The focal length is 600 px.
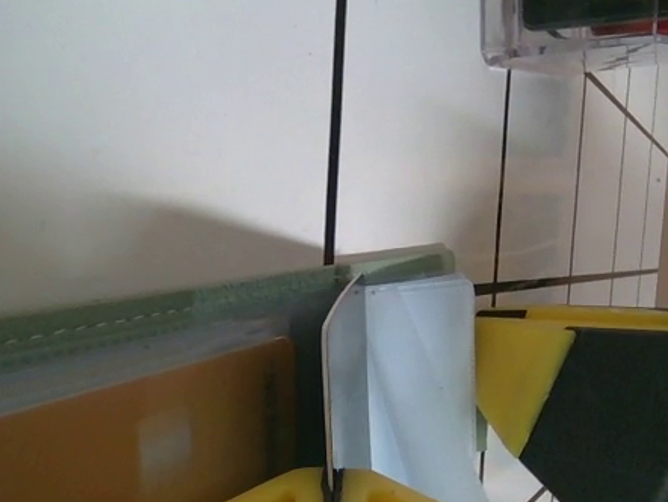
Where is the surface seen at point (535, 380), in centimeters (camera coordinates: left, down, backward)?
(-5.1, 3.3, -14.9)

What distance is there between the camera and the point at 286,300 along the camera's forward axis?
0.391 feet

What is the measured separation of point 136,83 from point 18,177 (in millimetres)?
23

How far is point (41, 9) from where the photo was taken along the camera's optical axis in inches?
3.06

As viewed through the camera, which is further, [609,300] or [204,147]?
[609,300]

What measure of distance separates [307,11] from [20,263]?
75 mm

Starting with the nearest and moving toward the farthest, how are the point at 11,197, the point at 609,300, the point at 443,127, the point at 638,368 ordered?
the point at 11,197
the point at 638,368
the point at 443,127
the point at 609,300

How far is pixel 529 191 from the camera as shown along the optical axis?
0.236 metres

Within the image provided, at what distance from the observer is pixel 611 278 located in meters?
0.371

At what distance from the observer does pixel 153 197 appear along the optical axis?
0.093 metres

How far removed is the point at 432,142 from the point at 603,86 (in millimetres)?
201

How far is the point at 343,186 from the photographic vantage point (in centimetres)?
13.4

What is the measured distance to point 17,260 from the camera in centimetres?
7.6

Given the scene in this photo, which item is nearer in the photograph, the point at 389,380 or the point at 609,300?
the point at 389,380

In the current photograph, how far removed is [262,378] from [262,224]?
0.096 ft

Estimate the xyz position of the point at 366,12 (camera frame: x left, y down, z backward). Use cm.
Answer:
(-0.7, -5.4, -13.8)

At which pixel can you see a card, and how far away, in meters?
(343, 371), 0.133 meters

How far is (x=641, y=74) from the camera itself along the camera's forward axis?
1.321ft
